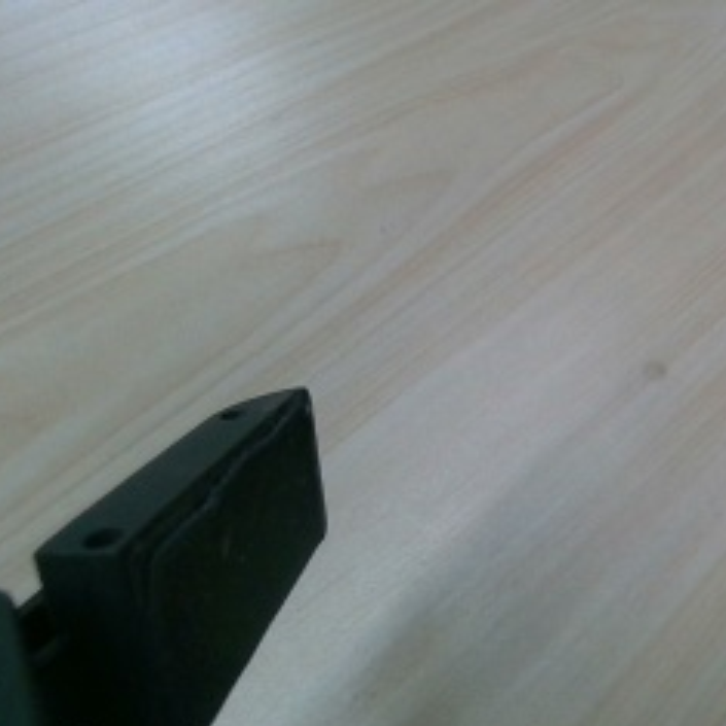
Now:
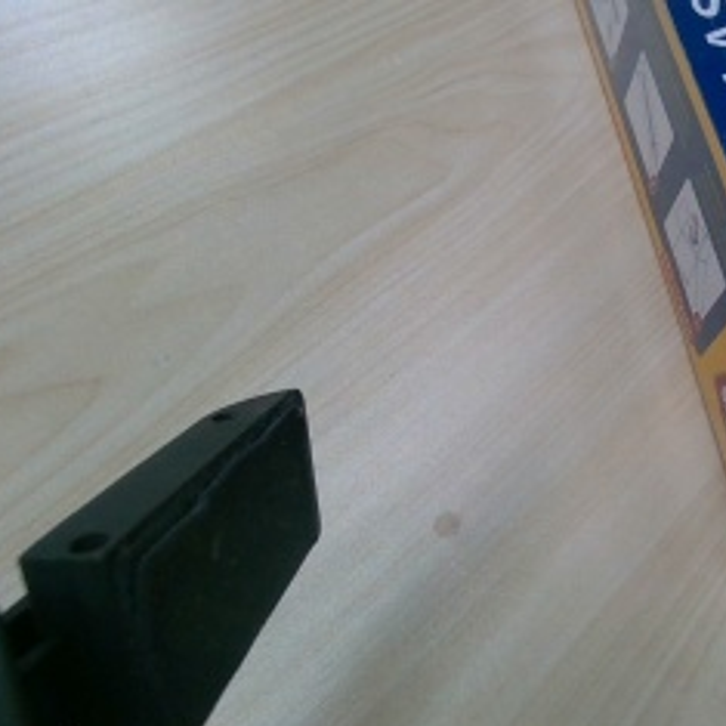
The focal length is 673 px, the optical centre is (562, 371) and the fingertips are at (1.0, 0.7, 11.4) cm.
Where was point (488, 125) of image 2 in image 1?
[654, 44]
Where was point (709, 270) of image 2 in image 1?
out of view
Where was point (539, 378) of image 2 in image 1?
out of view
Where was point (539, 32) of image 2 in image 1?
out of view
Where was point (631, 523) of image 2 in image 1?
out of view
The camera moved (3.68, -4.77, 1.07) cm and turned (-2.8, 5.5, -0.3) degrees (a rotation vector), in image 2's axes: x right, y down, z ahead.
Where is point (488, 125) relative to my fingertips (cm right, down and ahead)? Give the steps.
Match in image 1: (654, 44)
Lens distortion: small
With the camera's turn undone = (654, 44) rotated by (2.8, -5.5, 0.3) degrees = (592, 6)
Disparity in y = 6 - 125 = -119 px
Pixels from centre = 6 - 371 = -365 px
Depth = (focal length * move down - pixels from centre * move ahead) / disparity = (673 * (-4.77) - (-365) * 1.07) / (-119) = (-3210.21 - (-390.55)) / (-119) = -2819.66 / (-119) = 23.7 cm
Right of the camera = (x - centre x) * depth / focal length = (488 - 562) * 23.7 / 673 = -2.6 cm
Down from the camera = (y - centre y) * depth / focal length = (125 - 371) * 23.7 / 673 = -8.7 cm
Offset = (right, down, depth) - fingertips = (-2.6, -8.7, 23.7) - (1.0, 0.7, 11.4) = (-3.6, -9.4, 12.3) cm
Between the fingers? no
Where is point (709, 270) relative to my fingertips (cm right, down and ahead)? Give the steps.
Match in image 1: out of view, so can't triangulate
Depth ≈ 18.4 cm
Right of the camera = (x - centre x) * depth / focal length = (709 - 562) * 18.4 / 673 = 4.0 cm
Down from the camera = (y - centre y) * depth / focal length = (270 - 371) * 18.4 / 673 = -2.8 cm
Offset = (right, down, depth) - fingertips = (4.0, -2.8, 18.4) - (1.0, 0.7, 11.4) = (3.0, -3.5, 7.0) cm
Between the fingers? no
